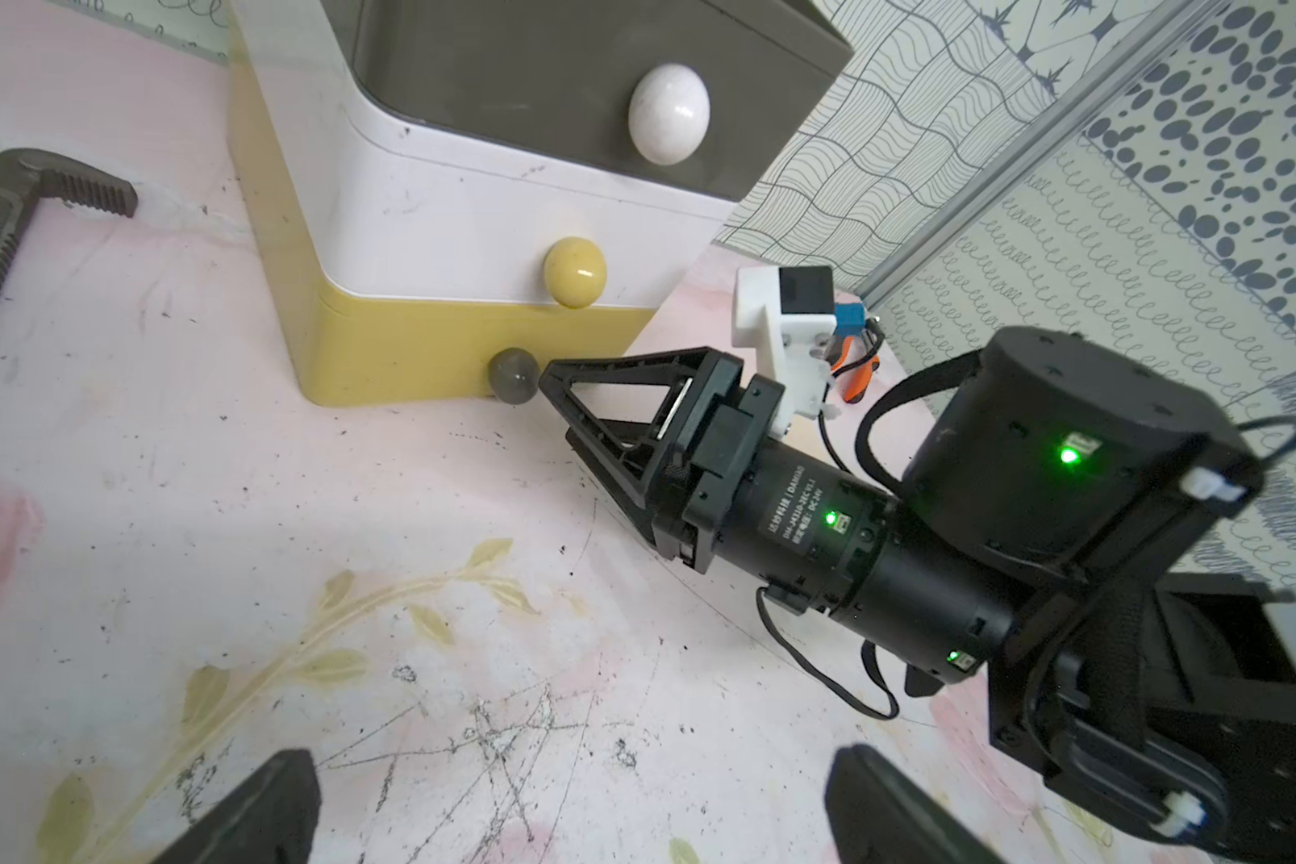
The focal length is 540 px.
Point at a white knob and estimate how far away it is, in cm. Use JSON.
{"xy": [672, 109], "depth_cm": 18.6}
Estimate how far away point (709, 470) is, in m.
0.210
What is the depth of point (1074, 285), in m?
0.626
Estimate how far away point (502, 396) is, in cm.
29.4
